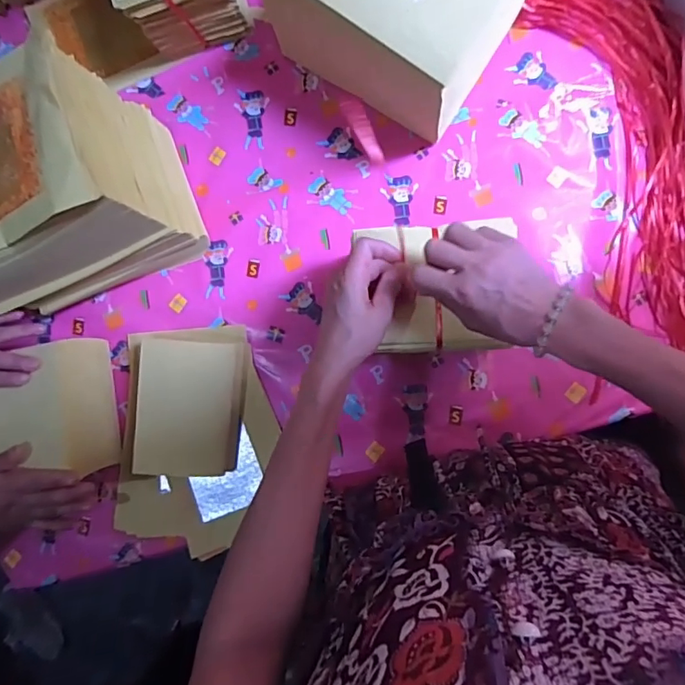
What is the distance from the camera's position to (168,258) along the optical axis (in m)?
0.614

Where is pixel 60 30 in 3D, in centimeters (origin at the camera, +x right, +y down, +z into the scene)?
(-36.7, -41.0, 63.6)

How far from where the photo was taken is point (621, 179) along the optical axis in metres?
0.587

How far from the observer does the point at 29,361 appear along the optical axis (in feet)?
1.893

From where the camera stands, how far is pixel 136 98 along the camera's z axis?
643 mm

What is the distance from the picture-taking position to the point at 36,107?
42.3 cm

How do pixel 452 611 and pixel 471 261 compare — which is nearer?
pixel 452 611

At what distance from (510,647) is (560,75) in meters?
0.606

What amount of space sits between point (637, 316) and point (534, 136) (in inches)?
9.73

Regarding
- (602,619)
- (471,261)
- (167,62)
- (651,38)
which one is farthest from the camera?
(167,62)

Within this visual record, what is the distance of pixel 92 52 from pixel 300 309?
0.441 meters

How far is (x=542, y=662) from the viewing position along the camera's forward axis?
23.6cm

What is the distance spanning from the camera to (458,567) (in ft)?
0.974

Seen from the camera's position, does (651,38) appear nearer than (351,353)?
No

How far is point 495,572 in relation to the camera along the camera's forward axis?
11.61 inches

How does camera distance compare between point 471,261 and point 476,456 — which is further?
point 476,456

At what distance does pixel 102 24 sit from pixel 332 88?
0.313 meters

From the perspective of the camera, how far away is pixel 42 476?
57.1cm

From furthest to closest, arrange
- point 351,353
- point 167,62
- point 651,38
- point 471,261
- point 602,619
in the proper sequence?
point 167,62 → point 651,38 → point 351,353 → point 471,261 → point 602,619

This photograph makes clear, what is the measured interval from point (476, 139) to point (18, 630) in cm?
168.9

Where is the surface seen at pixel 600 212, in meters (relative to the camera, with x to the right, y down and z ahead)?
(0.311, -0.158, 0.587)

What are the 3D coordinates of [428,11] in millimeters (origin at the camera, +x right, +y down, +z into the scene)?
(79, -302, 433)

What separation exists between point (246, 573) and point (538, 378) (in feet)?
1.300
